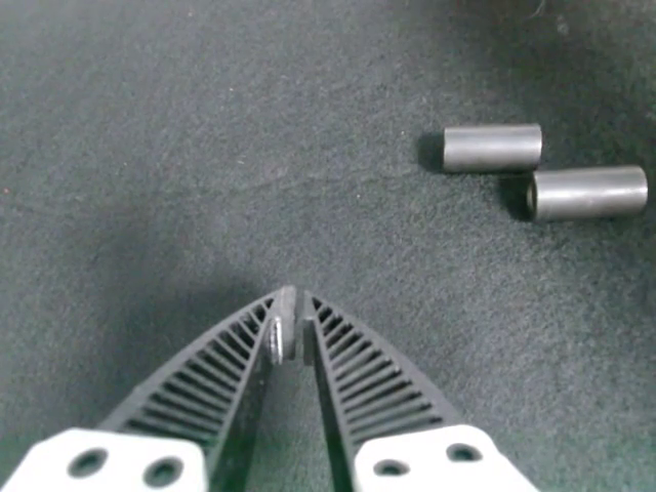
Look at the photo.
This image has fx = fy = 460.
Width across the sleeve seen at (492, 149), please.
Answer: 1.7 cm
